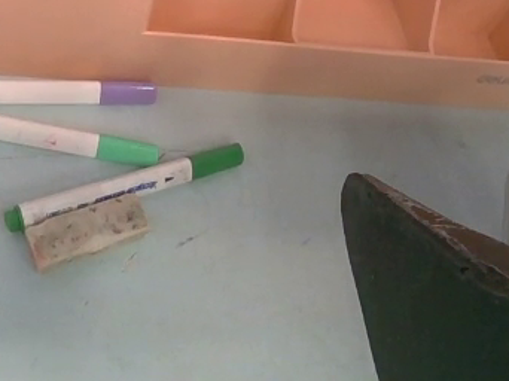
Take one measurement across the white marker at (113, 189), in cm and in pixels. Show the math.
Physical size: about 12.2 cm
Opposite edges: (6, 221), (244, 152)
Apparent size = sqrt((244 - 6)^2 + (221 - 152)^2) = 248 px
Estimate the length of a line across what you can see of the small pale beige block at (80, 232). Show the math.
Physical size: about 5.4 cm
Opposite edges: (31, 250), (143, 210)
Apparent size = sqrt((143 - 31)^2 + (250 - 210)^2) = 119 px
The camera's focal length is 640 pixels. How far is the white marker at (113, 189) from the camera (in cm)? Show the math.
Depth = focal length * physical size / apparent size = 640 * 12.2 / 248 = 31.5 cm
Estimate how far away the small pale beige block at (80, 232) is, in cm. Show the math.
Depth = focal length * physical size / apparent size = 640 * 5.4 / 119 = 29.0 cm
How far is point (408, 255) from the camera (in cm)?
11.0
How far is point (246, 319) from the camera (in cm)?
28.8
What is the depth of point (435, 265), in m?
0.099
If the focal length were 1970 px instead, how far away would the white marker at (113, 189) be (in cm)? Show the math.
Depth = focal length * physical size / apparent size = 1970 * 12.2 / 248 = 96.9 cm
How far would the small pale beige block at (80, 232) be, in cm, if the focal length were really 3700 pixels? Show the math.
Depth = focal length * physical size / apparent size = 3700 * 5.4 / 119 = 167.9 cm
